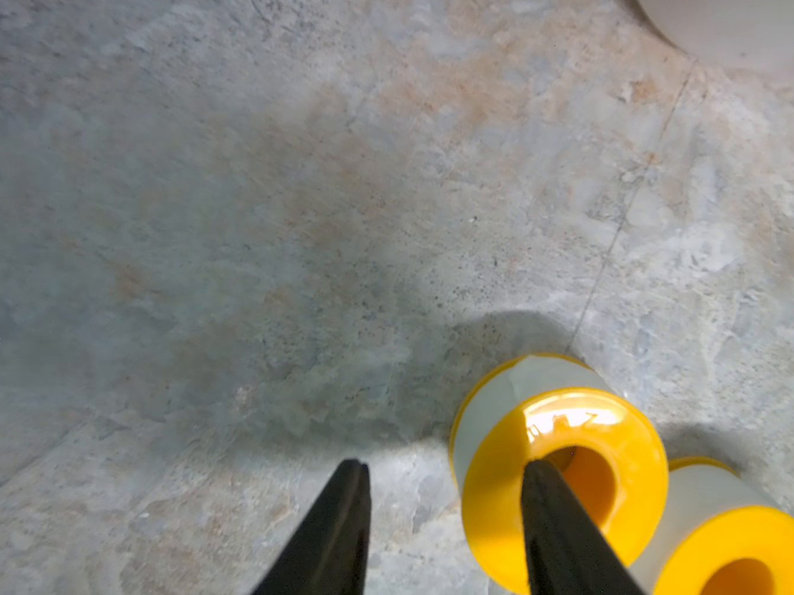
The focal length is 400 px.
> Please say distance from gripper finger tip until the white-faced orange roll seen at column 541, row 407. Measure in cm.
2.7 cm
